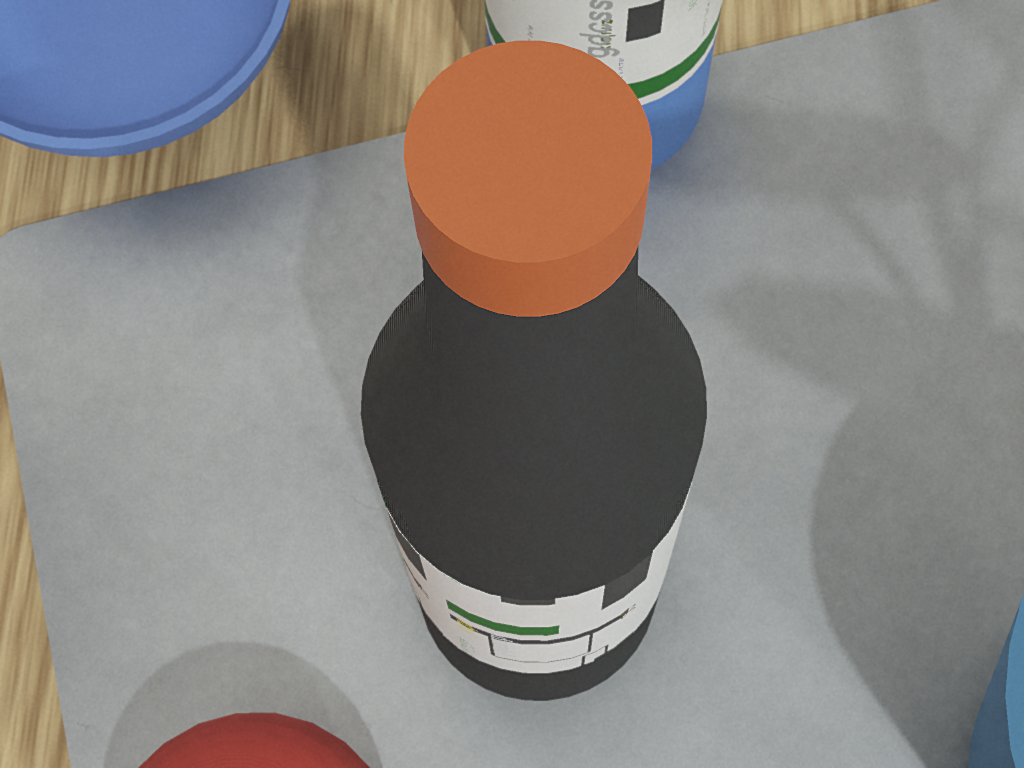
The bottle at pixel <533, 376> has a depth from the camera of 232 mm.
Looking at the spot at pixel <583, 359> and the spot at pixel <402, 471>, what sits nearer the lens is the spot at pixel <583, 359>.
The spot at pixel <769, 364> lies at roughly 437 mm from the camera.
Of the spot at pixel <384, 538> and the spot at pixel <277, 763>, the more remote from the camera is the spot at pixel <384, 538>.
